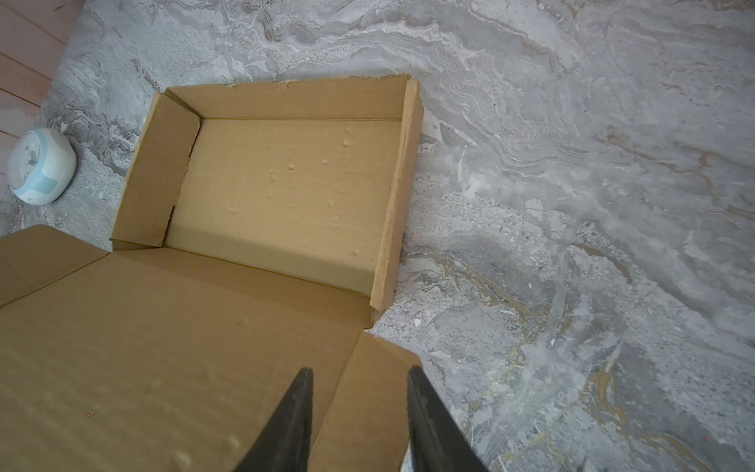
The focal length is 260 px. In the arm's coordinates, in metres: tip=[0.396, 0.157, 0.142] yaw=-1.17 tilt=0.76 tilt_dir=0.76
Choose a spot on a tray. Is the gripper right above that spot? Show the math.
Tray: at (286, 188)
Spot straight below the gripper: (407, 333)
Offset right in the image ≈ -0.114 m
Offset up in the image ≈ 0.129 m
Image right, in the arm's axes = (cos(yaw), sin(yaw)) = (cos(-1.17), sin(-1.17)) = (0.390, -0.921)
Image up, in the arm's axes = (-sin(yaw), cos(yaw)) = (0.921, 0.390)
Move = offset right × image right + offset up × image up = -0.114 × (0.390, -0.921) + 0.129 × (0.921, 0.390) = (0.074, 0.155) m
Target = tip + move = (0.396, 0.157) + (0.074, 0.155) = (0.470, 0.312) m
Length of the move = √(0.074² + 0.155²) = 0.172 m
Lined up (within 0.02 m)? 0.172 ≥ 0.02, so no
